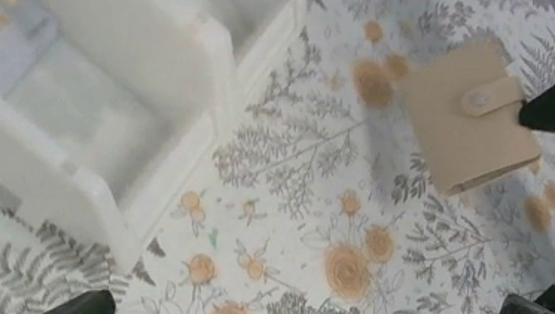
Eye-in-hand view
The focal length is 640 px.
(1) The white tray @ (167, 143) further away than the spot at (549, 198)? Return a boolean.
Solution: false
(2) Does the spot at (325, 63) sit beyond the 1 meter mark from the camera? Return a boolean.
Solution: false
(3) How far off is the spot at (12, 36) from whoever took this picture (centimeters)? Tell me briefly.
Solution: The range from the camera to the spot at (12, 36) is 37.2 centimeters.
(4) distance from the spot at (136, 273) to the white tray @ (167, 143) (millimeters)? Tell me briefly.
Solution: The estimated distance from the white tray @ (167, 143) to the spot at (136, 273) is 77 millimeters.
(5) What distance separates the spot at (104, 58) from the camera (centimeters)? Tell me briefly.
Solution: The camera is separated from the spot at (104, 58) by 40.0 centimeters.
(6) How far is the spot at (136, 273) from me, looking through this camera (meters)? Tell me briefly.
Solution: The spot at (136, 273) appears at a camera distance of 0.368 meters.
